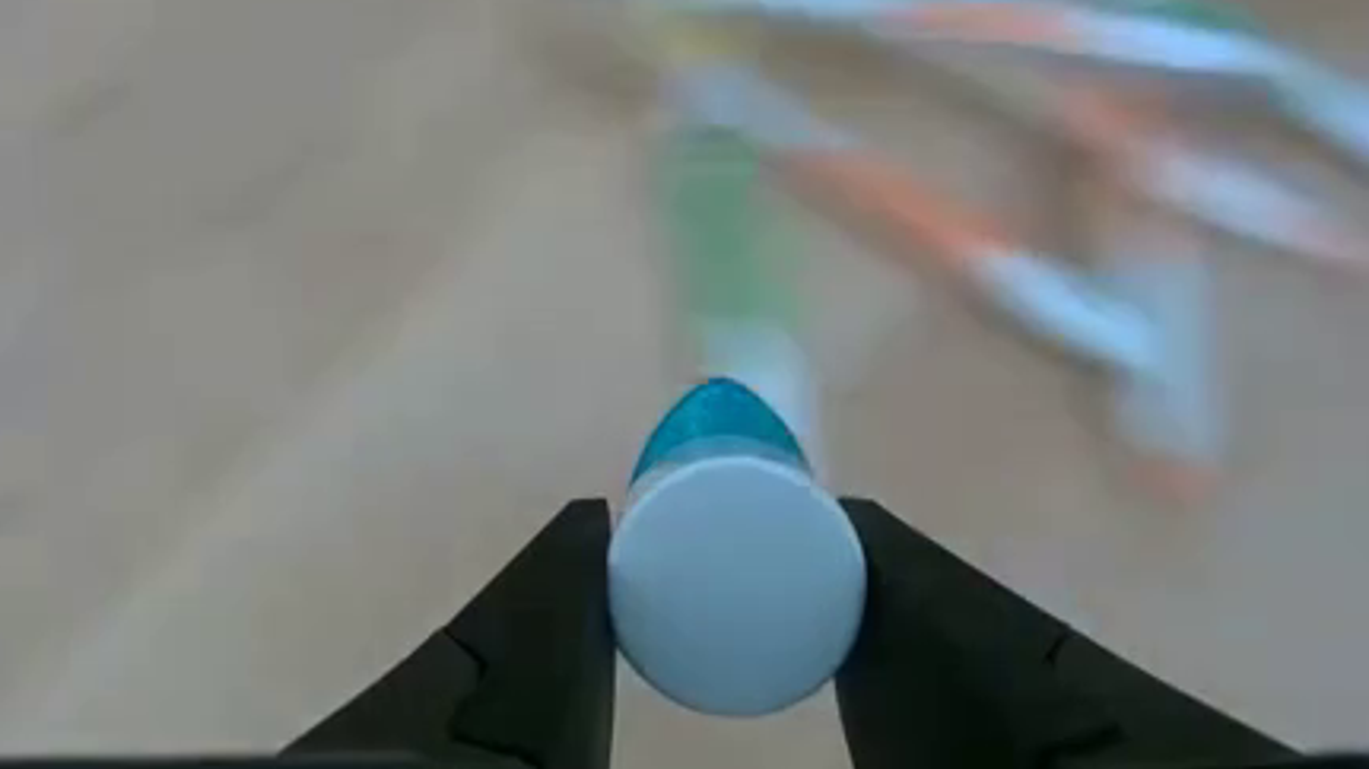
Give me the width of the white cap at column 738, row 567, please. 2.2 cm
